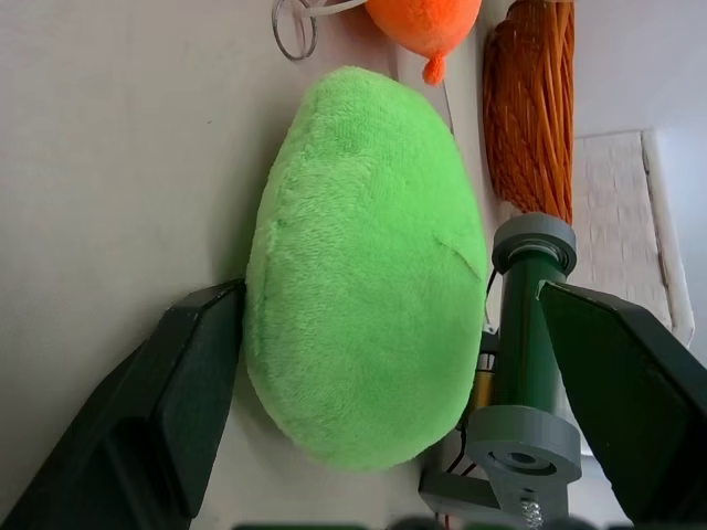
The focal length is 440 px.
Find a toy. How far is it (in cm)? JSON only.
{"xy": [365, 265], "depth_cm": 9.4}
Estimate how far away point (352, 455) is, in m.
0.101
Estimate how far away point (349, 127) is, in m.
0.097
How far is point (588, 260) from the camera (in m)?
0.520
